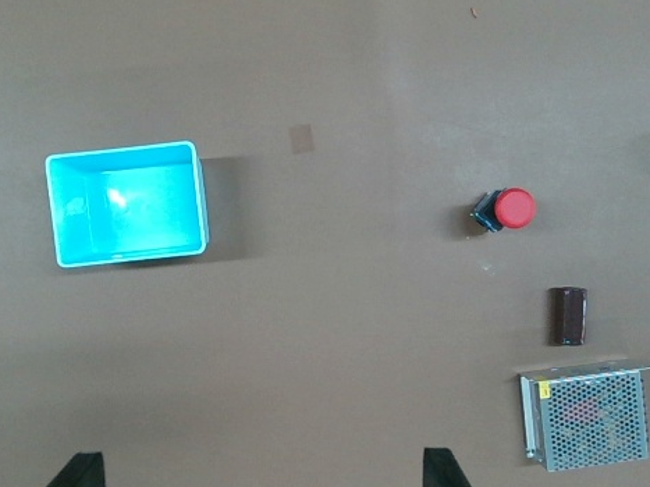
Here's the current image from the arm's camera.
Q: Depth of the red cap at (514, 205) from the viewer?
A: Depth: 20.3in.
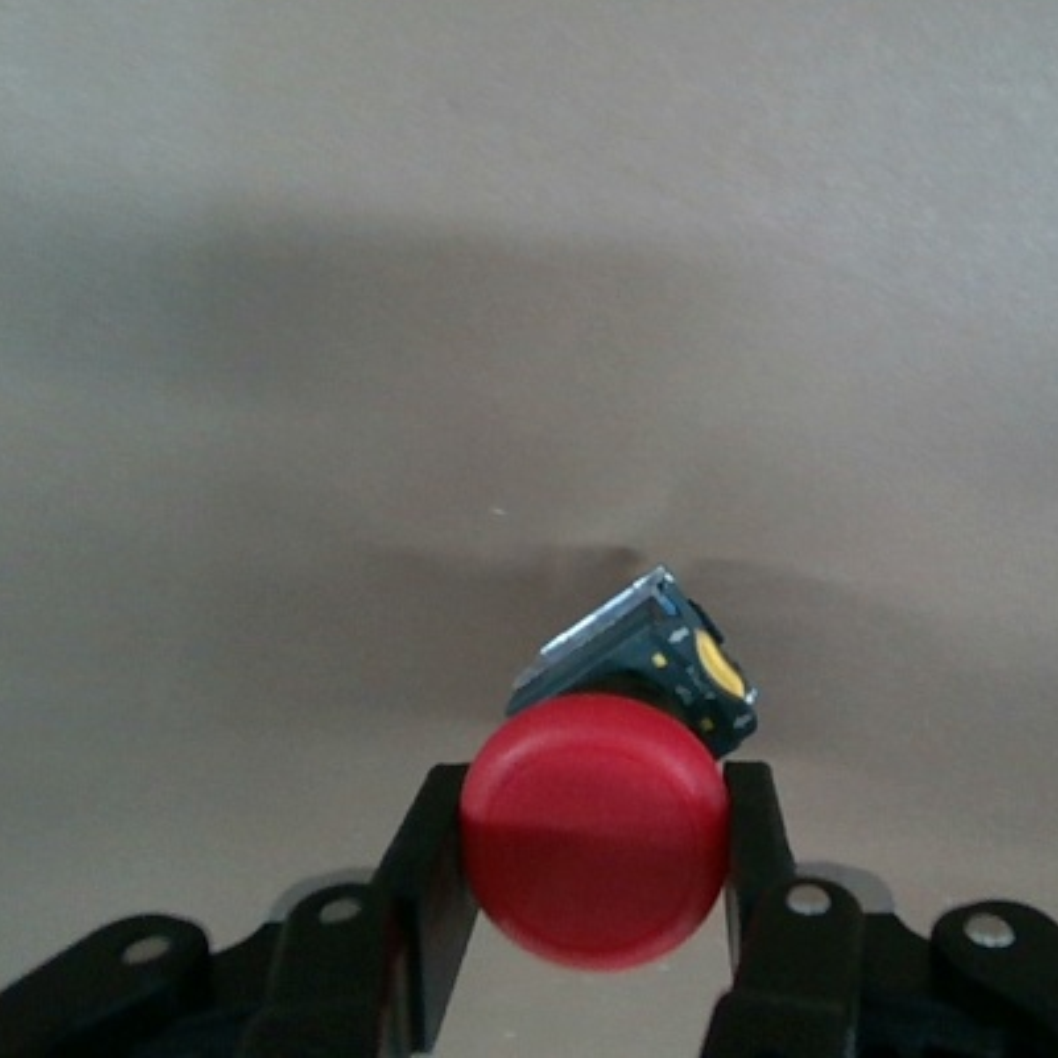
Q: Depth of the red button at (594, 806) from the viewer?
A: Depth: 5.4in.
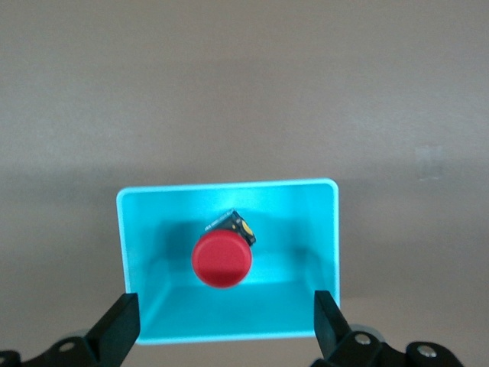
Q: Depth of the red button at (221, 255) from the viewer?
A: Depth: 7.4in.
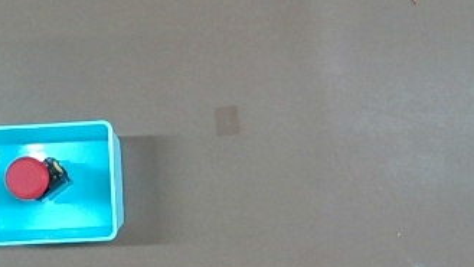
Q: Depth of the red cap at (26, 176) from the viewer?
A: Depth: 19.5in.
